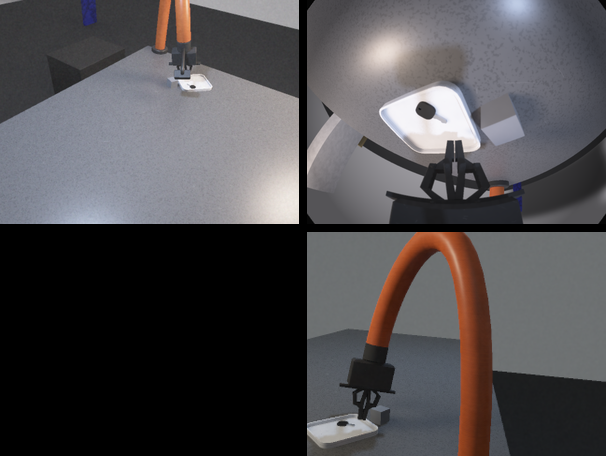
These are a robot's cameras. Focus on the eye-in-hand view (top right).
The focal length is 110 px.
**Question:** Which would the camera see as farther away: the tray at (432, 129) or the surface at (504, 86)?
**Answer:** the tray at (432, 129)

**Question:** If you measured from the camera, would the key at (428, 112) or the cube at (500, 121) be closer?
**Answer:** the cube

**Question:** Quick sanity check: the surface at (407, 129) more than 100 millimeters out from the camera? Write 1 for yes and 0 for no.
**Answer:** 1

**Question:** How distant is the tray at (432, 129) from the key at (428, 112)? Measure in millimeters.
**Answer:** 37 millimeters

